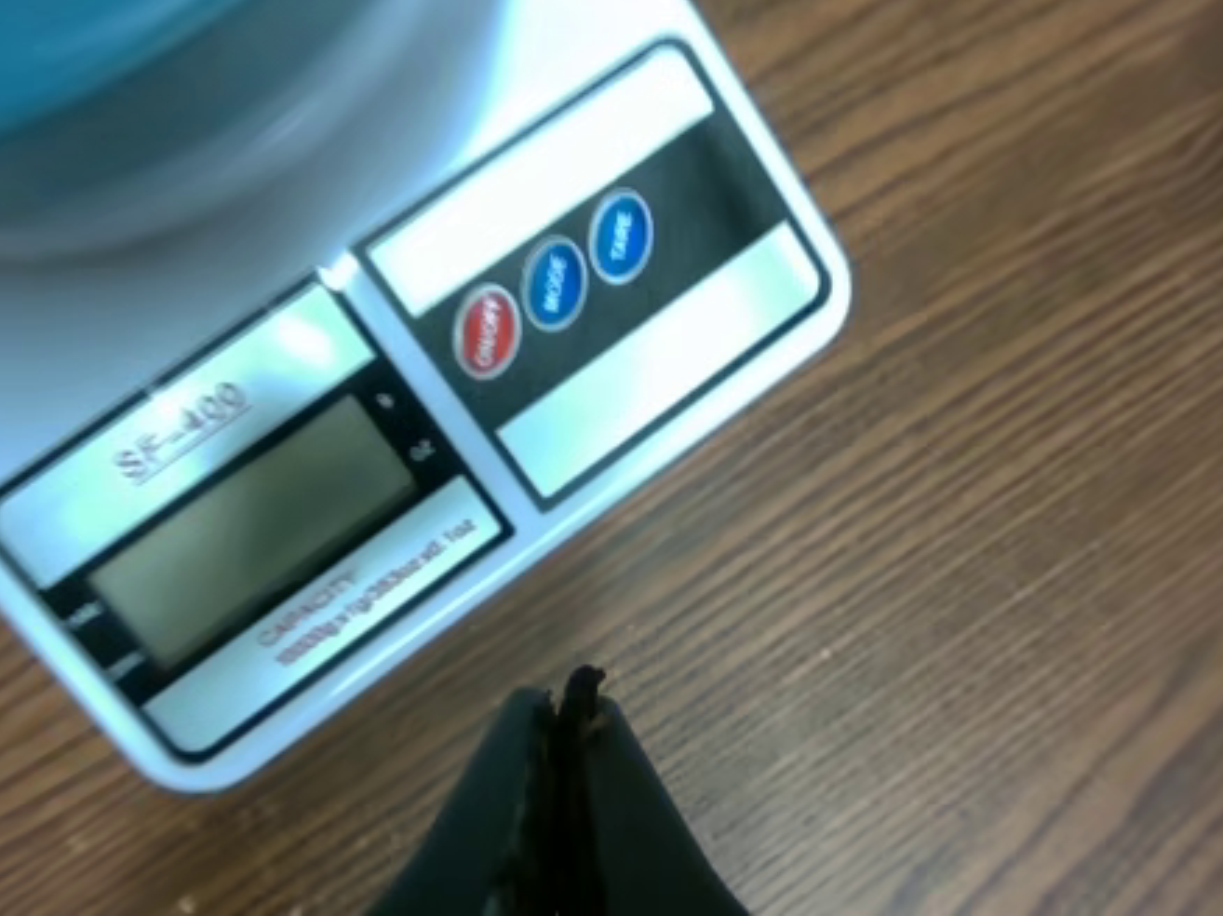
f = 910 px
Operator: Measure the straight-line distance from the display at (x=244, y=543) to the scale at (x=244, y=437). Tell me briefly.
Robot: They're about 1.7 cm apart.
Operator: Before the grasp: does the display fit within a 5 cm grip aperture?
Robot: Yes
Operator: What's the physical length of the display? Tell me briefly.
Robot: I'd put the display at 5.0 cm.
